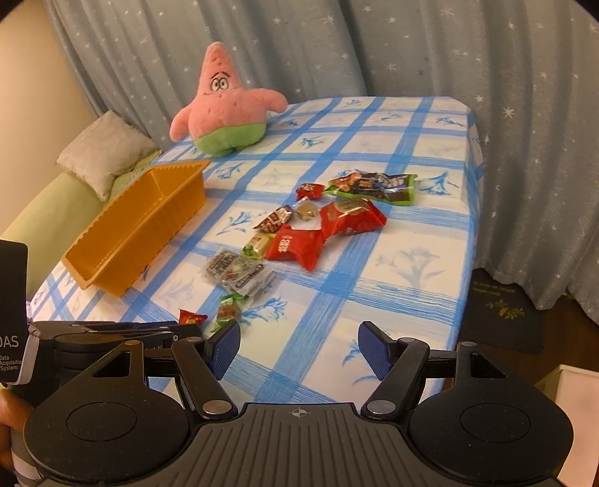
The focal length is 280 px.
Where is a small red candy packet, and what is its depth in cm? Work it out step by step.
Pixel: (302, 245)
Opposite edges: (274, 239), (320, 252)
Size in the image = √((320 − 274)² + (252 − 239)²) = 48 px
Real size ≈ 5.1 cm
Distance = focal length × real size / size in the image = 280 × 5.1 / 48 = 29.8 cm
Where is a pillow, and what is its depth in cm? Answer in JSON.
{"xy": [103, 153], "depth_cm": 105.4}
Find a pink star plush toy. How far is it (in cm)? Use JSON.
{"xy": [225, 117], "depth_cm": 46.5}
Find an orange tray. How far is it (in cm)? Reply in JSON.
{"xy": [157, 212], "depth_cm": 33.9}
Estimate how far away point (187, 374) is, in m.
0.07
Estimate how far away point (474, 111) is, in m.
0.51
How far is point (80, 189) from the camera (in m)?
1.06
